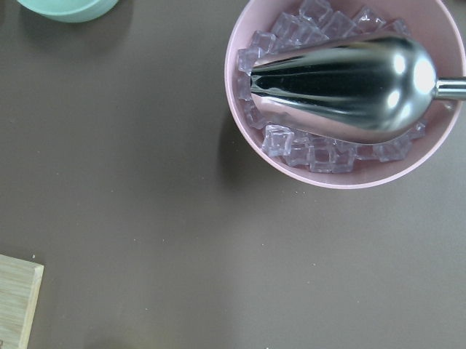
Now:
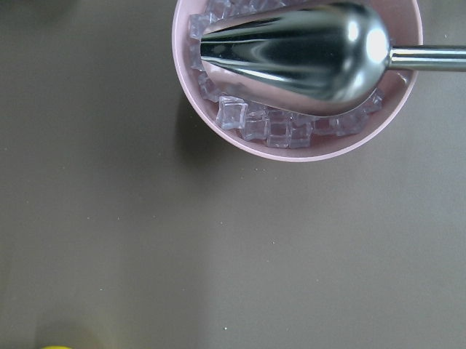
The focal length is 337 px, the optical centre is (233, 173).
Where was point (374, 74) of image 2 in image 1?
[422, 105]
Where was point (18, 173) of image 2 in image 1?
[69, 196]
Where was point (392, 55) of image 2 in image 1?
[438, 86]
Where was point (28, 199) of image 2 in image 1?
[77, 221]
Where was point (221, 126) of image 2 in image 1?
[268, 153]
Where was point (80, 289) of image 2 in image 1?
[126, 309]
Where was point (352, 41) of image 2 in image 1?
[400, 73]
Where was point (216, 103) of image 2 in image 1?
[260, 130]
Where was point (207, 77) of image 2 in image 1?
[252, 106]
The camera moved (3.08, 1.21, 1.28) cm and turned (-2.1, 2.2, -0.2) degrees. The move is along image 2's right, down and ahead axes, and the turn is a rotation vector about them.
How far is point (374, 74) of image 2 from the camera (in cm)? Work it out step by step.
In image 1: (422, 105)
Lens distortion: small
Corrected for the turn = (422, 105) rotated by (2.1, -2.2, 0.2) degrees = (407, 94)
Shift in x = 407 − 374 = 33 px
Pixels from centre = 407 − 233 = 174 px
Depth = (focal length × move right − pixels from centre × move ahead) ÷ shift = (337 × 3.08 − 174 × 1.28) ÷ 33 = (1037.96 − 222.72) ÷ 33 = 815.24 ÷ 33 = 24.7 cm
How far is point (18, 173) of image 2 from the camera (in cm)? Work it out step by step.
In image 1: (69, 196)
Lens distortion: small
Corrected for the turn = (69, 196) rotated by (2.1, -2.2, 0.2) degrees = (53, 183)
Shift in x = 53 − 18 = 35 px
Pixels from centre = 53 − 233 = -180 px
Depth = (focal length × move right − pixels from centre × move ahead) ÷ shift = (337 × 3.08 − (-180) × 1.28) ÷ 35 = (1037.96 − (-230.4)) ÷ 35 = 1268.36 ÷ 35 = 36.2 cm
